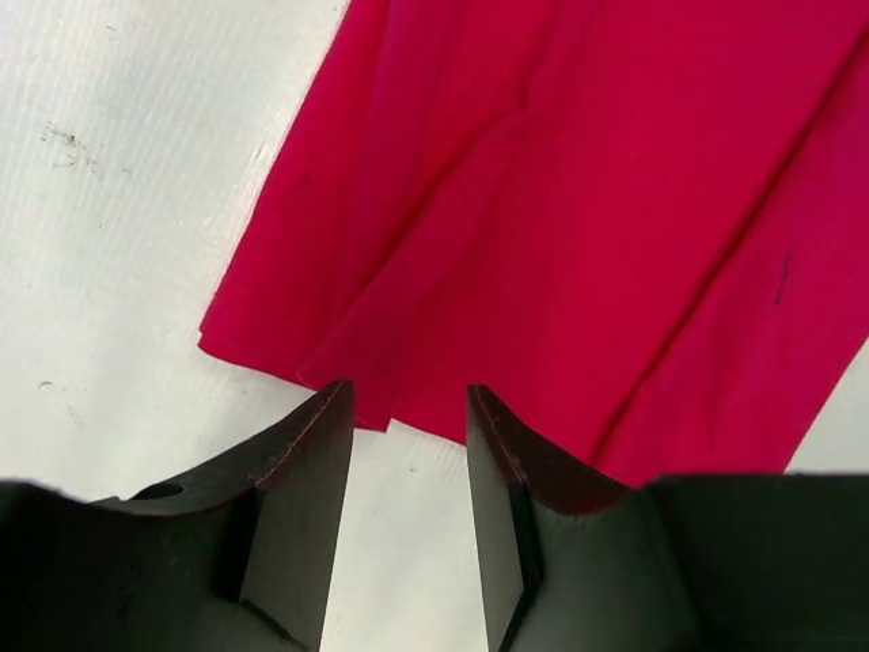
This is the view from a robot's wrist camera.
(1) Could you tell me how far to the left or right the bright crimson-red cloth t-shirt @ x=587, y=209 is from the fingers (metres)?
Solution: 0.07 metres to the right, more or less.
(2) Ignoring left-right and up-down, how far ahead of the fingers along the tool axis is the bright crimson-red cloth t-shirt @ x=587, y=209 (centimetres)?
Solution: I'd say 9 centimetres.
